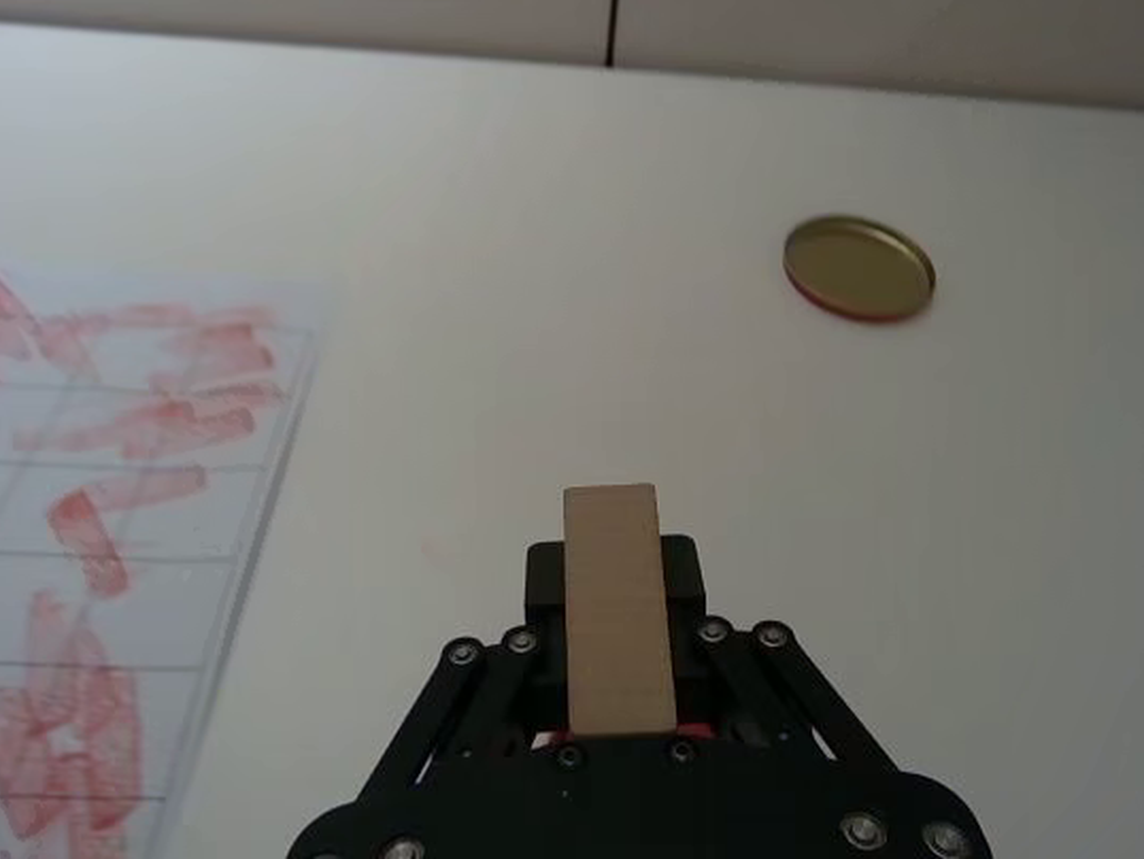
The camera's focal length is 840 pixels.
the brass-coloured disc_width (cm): 7
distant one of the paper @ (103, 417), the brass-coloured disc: brass-coloured disc
